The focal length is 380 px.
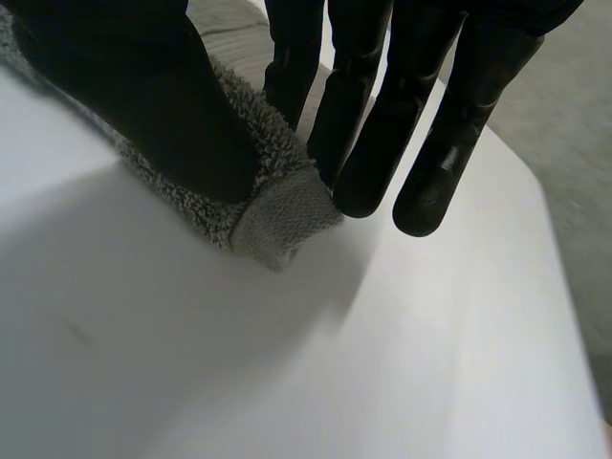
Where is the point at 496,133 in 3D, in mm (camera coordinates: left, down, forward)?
(-319, -153, 615)

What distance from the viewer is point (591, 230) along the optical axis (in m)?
0.623

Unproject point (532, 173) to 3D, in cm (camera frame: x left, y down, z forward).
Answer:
(-36.0, -8.3, 58.6)

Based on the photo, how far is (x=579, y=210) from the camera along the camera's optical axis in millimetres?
616

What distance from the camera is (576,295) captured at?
0.680m

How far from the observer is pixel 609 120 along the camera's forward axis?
0.548 m

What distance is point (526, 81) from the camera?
1.861 ft

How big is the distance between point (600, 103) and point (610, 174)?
4.43 inches

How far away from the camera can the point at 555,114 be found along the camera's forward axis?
57.2 cm

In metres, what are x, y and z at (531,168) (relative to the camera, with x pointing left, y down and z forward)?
(-0.378, -0.095, 0.619)

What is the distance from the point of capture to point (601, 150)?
569 millimetres

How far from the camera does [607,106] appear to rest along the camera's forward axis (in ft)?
1.778

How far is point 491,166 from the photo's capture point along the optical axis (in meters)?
0.493
